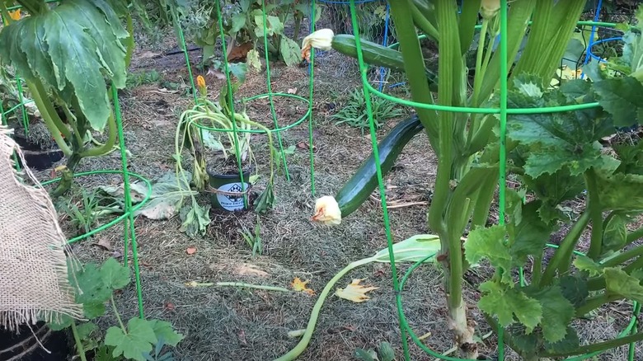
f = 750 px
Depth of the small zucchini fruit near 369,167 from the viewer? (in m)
1.304m
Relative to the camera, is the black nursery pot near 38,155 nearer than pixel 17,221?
no
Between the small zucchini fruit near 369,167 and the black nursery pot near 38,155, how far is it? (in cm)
125.3cm
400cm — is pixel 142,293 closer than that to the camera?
yes
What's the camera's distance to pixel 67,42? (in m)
1.147m
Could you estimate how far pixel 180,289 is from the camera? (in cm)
168.1cm
